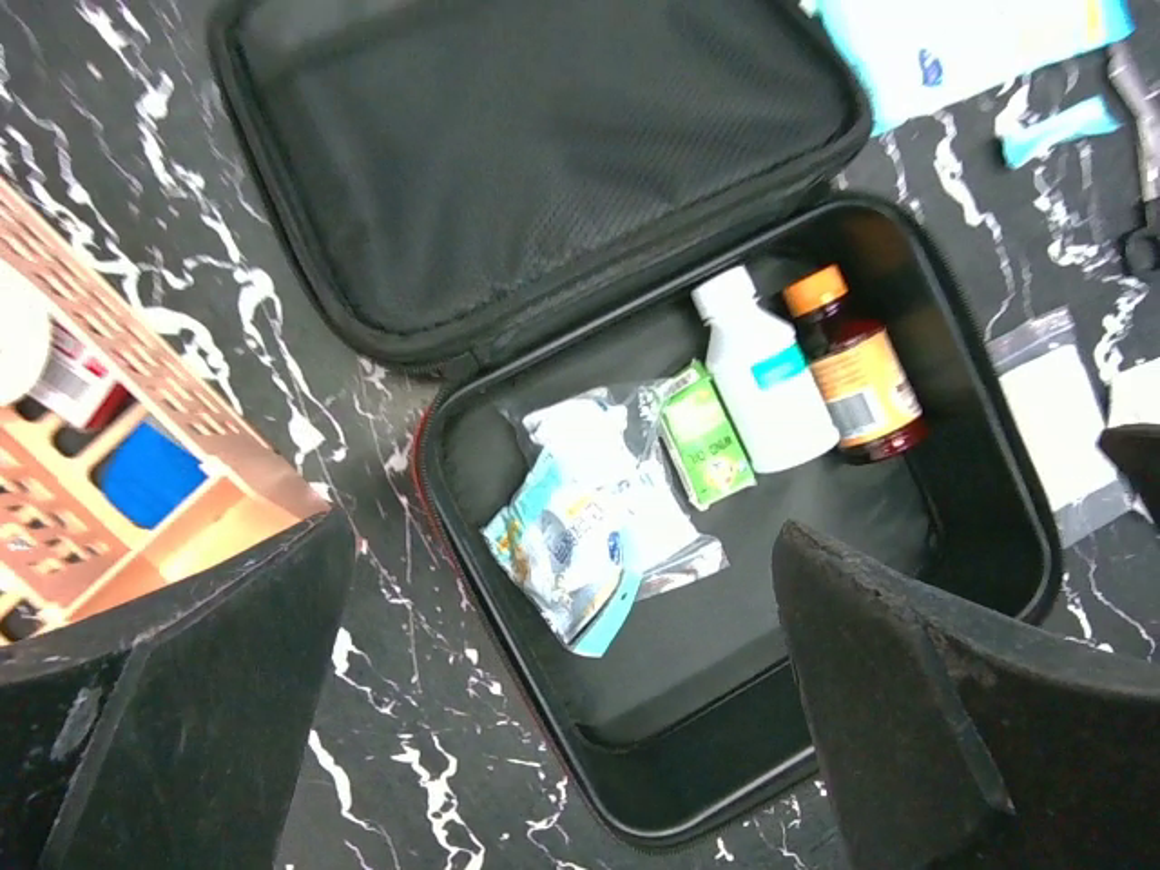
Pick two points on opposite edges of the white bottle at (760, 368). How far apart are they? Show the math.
Actual span ≈ 4.3 cm
Edges: (718, 388), (801, 350)
Apparent span = √((801 − 718)² + (388 − 350)²) = 91 px
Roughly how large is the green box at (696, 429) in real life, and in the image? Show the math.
Actual span ≈ 6.5 cm
Edges: (673, 379), (726, 496)
Apparent span = √((726 − 673)² + (496 − 379)²) = 128 px
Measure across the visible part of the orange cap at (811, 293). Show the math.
Actual span ≈ 2.9 cm
Edges: (787, 305), (841, 279)
Apparent span = √((841 − 787)² + (305 − 279)²) = 60 px
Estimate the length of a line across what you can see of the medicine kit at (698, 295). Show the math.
Actual span ≈ 23.1 cm
Edges: (415, 446), (879, 199)
Apparent span = √((879 − 415)² + (446 − 199)²) = 526 px
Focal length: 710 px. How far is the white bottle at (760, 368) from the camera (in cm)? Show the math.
Depth = focal length × actual span / apparent span = 710 × 4.3 / 91 = 33.5 cm
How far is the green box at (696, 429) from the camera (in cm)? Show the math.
Depth = focal length × actual span / apparent span = 710 × 6.5 / 128 = 36.1 cm
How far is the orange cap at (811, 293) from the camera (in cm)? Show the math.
Depth = focal length × actual span / apparent span = 710 × 2.9 / 60 = 34.3 cm
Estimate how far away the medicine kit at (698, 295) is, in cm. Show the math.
Depth = focal length × actual span / apparent span = 710 × 23.1 / 526 = 31.2 cm
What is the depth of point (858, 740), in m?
0.104
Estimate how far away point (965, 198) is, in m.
0.411
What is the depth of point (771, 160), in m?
0.296
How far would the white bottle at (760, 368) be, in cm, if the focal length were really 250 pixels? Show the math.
Depth = focal length × actual span / apparent span = 250 × 4.3 / 91 = 11.8 cm
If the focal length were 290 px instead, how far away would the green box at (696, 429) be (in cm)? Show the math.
Depth = focal length × actual span / apparent span = 290 × 6.5 / 128 = 14.7 cm
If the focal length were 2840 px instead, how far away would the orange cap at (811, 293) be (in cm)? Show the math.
Depth = focal length × actual span / apparent span = 2840 × 2.9 / 60 = 137.3 cm
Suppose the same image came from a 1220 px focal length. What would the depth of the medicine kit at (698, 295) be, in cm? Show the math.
Depth = focal length × actual span / apparent span = 1220 × 23.1 / 526 = 53.6 cm
